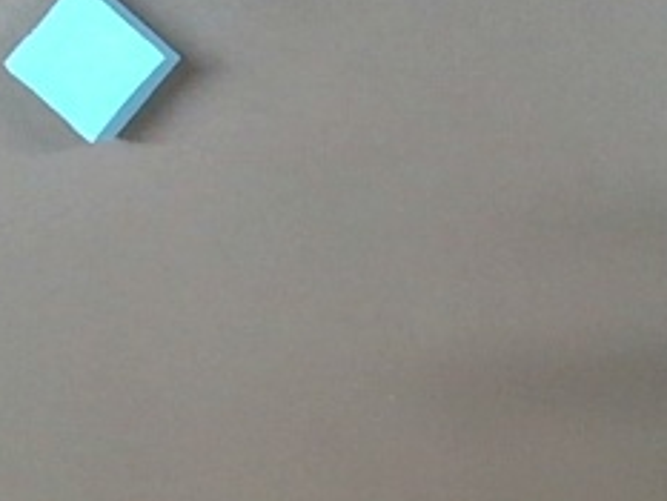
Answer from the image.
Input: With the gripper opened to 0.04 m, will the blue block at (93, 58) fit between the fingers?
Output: no
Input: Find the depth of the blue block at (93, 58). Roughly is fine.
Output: 56 cm
